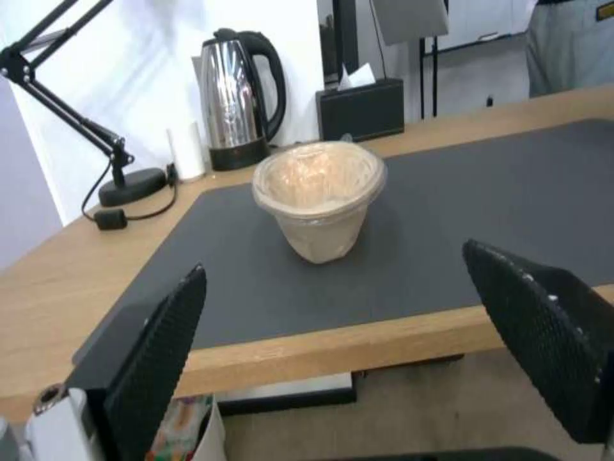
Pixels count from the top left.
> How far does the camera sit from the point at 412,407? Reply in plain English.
The point at 412,407 is at a depth of 109.6 centimeters.
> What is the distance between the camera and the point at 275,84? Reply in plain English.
The distance between the lens and the point at 275,84 is 76.2 centimeters.
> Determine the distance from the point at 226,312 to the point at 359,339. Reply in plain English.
The distance from the point at 226,312 to the point at 359,339 is 12.2 centimeters.
